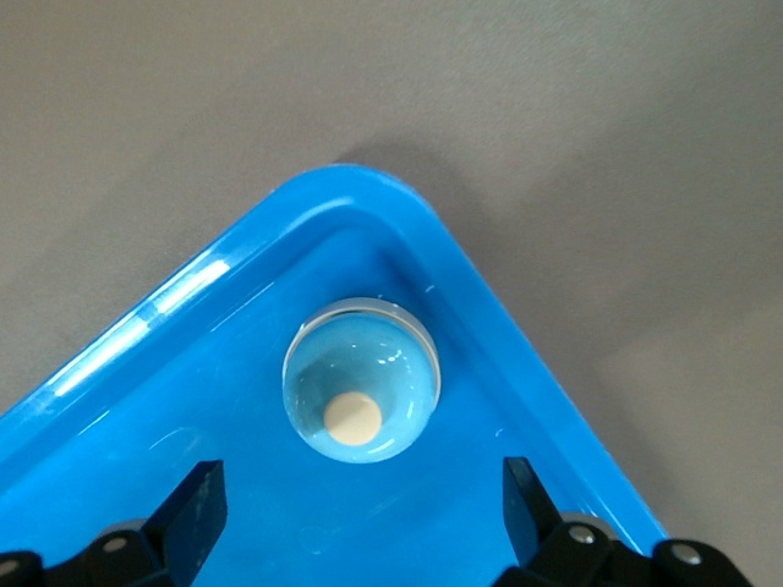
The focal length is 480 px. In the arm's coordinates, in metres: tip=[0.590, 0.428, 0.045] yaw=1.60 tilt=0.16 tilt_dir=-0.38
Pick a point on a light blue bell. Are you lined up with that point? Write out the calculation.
Light blue bell: pixel (362, 395)
Going straight down, the gripper lands at: (365, 453)
Gap right in the picture ≈ 0.000 m
Gap up in the picture ≈ 0.025 m
Picture right, in the arm's axes = (cos(yaw), sin(yaw)) = (cos(1.60), sin(1.60)) = (-0.029, 1.000)
Picture up, in the arm's axes = (-sin(yaw), cos(yaw)) = (-1.000, -0.029)
Move = gap right × picture right + gap up × picture up = 0.000 × (-0.029, 1.000) + 0.025 × (-1.000, -0.029) = (-0.025, -0.001) m
New position = tip + move = (0.590, 0.428) + (-0.025, -0.001) = (0.565, 0.427) m
Distance to move = √((-0.025)² + (-0.001)²) = 0.025 m
Lined up (within 0.02 m)? 0.025 ≥ 0.02, so no
